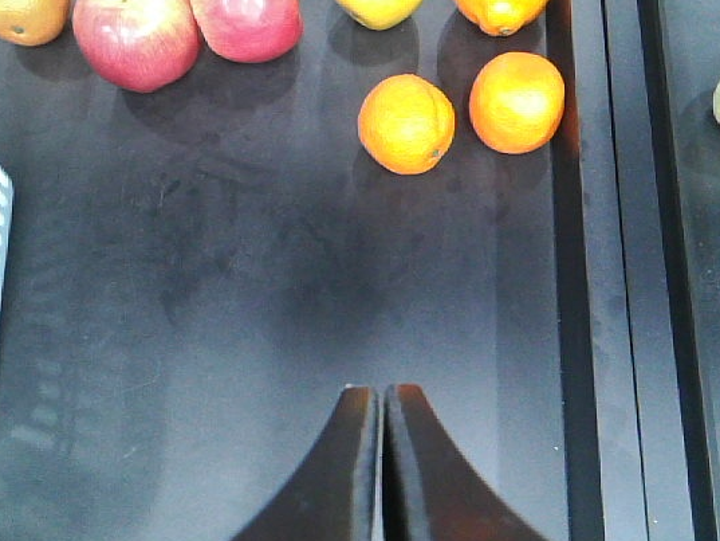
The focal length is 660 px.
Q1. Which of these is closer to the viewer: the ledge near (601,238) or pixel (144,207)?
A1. the ledge near (601,238)

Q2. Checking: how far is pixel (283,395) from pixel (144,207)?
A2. 19.3 cm

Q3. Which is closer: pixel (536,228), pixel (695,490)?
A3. pixel (695,490)

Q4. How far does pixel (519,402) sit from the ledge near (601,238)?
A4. 12.8 cm

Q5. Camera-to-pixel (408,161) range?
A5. 50.5 cm

